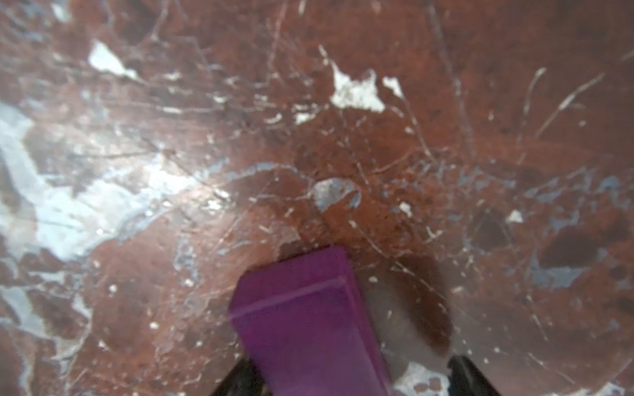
Q: point (x=235, y=182) or point (x=530, y=382) nearer to camera
A: point (x=235, y=182)
Q: 0.17 m — is point (x=149, y=252) closer than that to the camera?
A: Yes
Q: Could you work out the distance between point (x=235, y=182) and point (x=192, y=200)? Report lengths in m. Leave out the unit.
A: 0.012
Q: What's the distance to point (x=276, y=136) from the camera position? Report lengths in m. Leave out the unit.
A: 0.070
Q: Quick sanity check: point (x=470, y=241) more than 0.1 m out from the camera?
A: No
